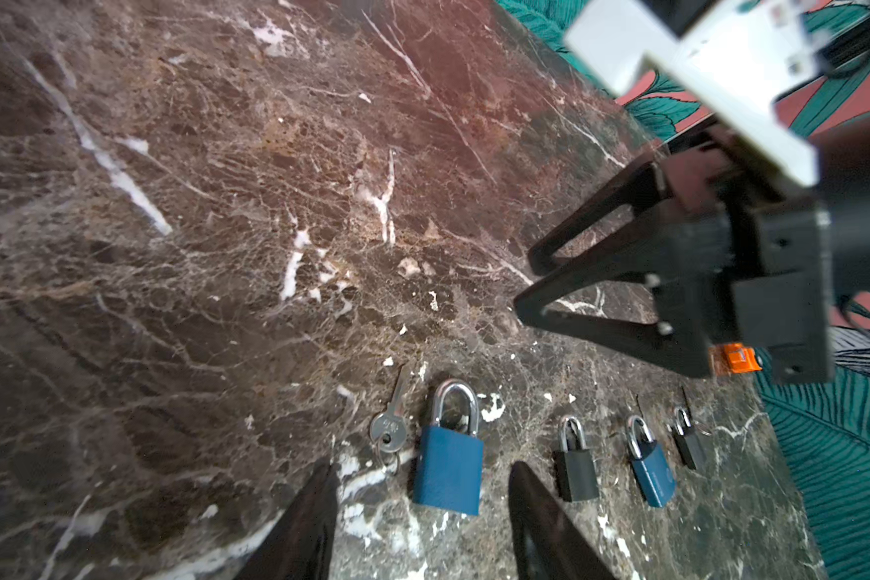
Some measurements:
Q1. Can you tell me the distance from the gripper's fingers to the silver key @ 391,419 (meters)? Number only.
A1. 0.081

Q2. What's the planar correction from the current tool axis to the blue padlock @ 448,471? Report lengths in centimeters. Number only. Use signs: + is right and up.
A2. (1.6, -6.4)

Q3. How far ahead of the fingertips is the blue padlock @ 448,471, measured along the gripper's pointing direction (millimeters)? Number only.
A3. 50

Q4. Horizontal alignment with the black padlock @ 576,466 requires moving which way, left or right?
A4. right

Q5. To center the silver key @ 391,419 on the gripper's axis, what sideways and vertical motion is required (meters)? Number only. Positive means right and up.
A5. (-0.013, -0.046)

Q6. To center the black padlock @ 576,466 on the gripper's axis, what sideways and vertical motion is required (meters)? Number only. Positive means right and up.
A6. (0.107, -0.112)

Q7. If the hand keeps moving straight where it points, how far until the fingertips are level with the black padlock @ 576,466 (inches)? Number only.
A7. 3.4

